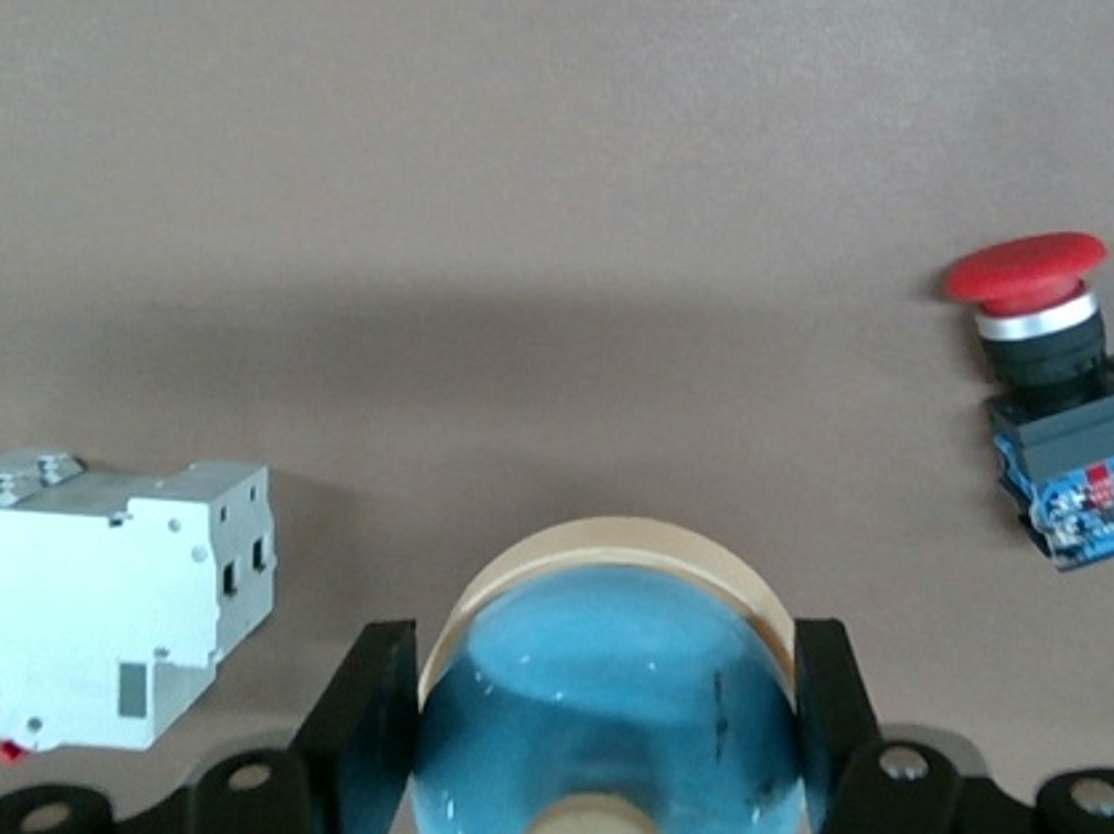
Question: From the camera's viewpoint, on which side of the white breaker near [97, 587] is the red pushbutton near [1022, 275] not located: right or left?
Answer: left

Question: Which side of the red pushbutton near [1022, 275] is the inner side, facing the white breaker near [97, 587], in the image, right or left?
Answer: left

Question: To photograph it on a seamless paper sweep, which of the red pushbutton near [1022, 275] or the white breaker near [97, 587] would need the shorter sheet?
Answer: the red pushbutton

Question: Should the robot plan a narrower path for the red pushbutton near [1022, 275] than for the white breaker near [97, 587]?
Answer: yes

